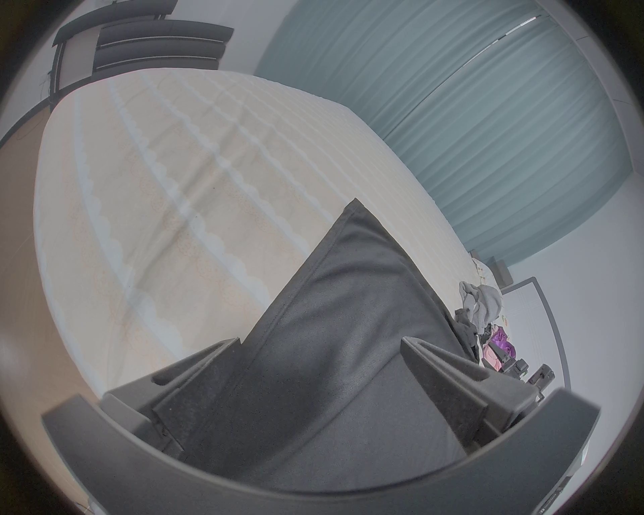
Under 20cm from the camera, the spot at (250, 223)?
Yes

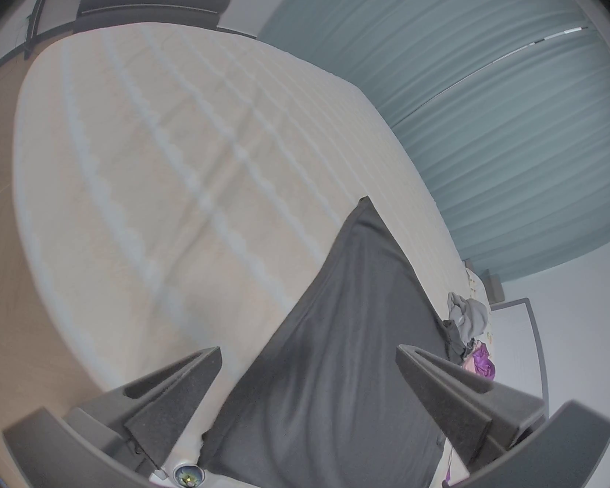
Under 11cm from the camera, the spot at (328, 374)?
No

